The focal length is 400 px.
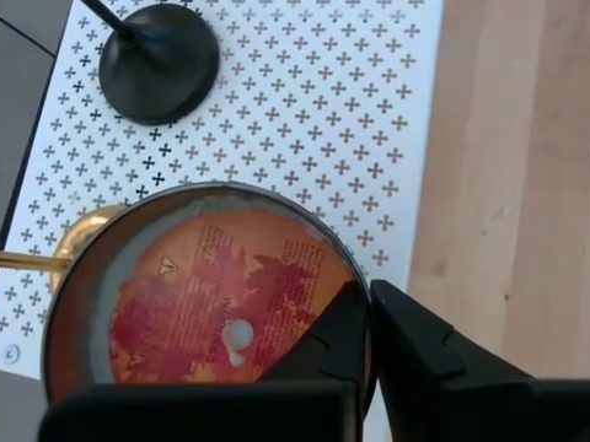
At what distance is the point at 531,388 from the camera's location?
1.33 inches

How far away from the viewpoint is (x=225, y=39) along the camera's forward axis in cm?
21.2

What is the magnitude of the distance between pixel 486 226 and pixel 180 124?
8.91 inches

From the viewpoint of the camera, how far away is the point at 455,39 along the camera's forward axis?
1.055ft

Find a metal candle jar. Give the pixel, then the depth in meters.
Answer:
(205, 312), 0.111 meters

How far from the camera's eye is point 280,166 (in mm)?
193

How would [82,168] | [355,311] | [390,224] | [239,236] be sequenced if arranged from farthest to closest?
1. [82,168]
2. [390,224]
3. [239,236]
4. [355,311]

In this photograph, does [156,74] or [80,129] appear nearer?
[156,74]

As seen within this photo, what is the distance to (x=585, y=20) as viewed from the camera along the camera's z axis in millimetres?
297

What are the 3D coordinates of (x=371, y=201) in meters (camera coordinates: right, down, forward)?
(0.035, -0.009, 0.179)

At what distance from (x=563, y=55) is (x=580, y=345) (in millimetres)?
222

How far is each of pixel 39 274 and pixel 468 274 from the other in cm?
27.5

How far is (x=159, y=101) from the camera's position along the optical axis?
207 millimetres

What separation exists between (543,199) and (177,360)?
0.28 metres

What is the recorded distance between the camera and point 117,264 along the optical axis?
11.9 cm

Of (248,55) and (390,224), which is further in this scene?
(248,55)

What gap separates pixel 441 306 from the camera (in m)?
0.29

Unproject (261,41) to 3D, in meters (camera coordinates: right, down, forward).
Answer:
(-0.017, -0.093, 0.207)
